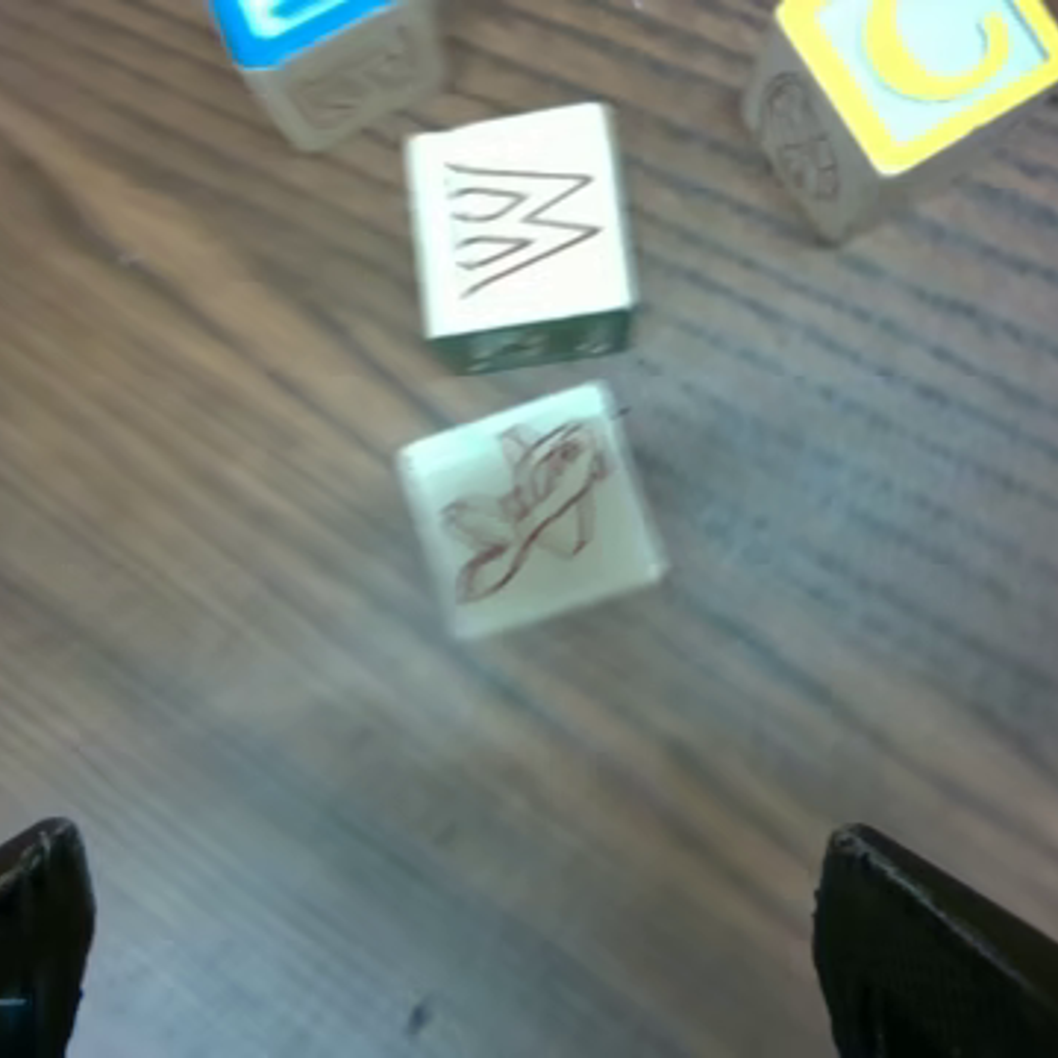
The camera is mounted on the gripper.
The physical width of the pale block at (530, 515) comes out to 3 cm.
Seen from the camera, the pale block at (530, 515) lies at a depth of 13 cm.
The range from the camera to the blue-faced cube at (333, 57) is 14 cm.
